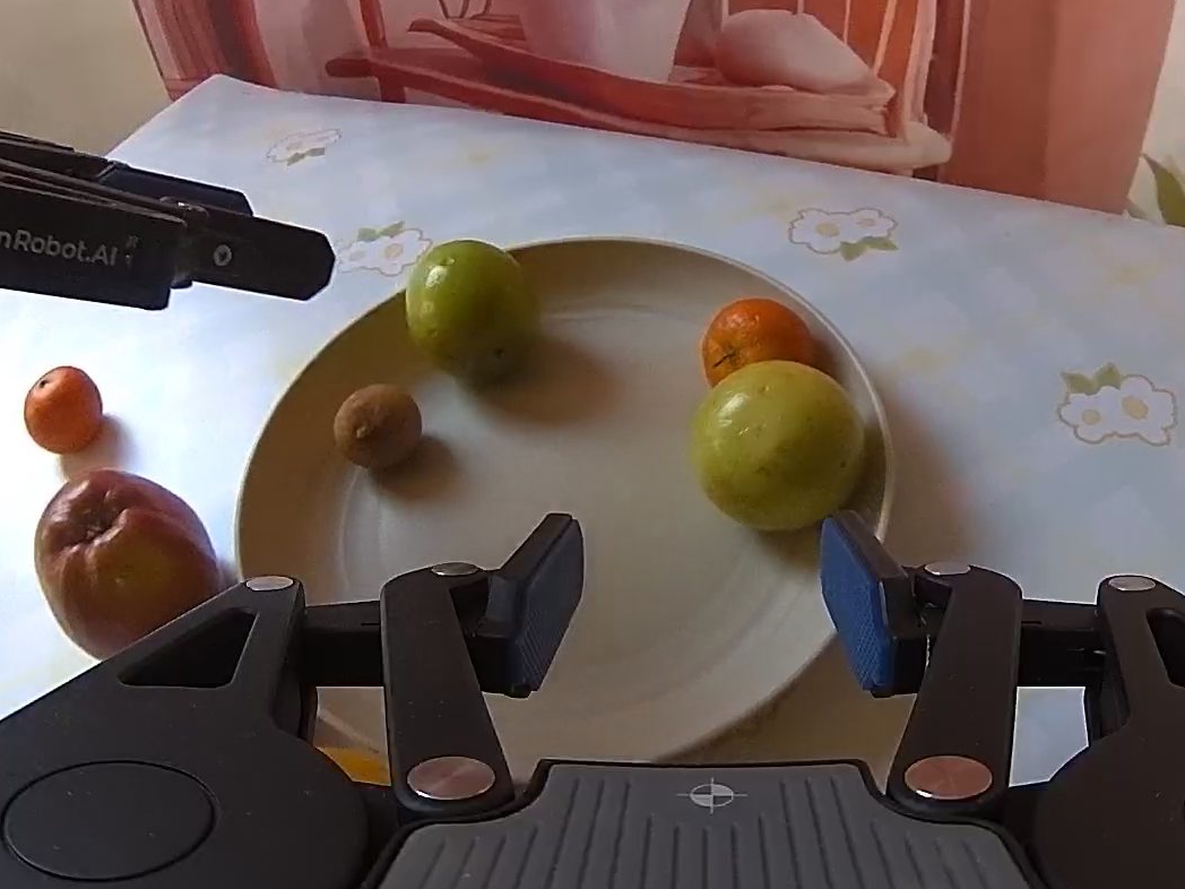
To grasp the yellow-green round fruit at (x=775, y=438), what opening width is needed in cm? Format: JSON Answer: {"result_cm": 4.6}
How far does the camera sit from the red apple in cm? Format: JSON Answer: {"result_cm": 18.8}
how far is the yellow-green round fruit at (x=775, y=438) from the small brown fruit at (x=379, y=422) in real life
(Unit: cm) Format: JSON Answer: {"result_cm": 12.4}
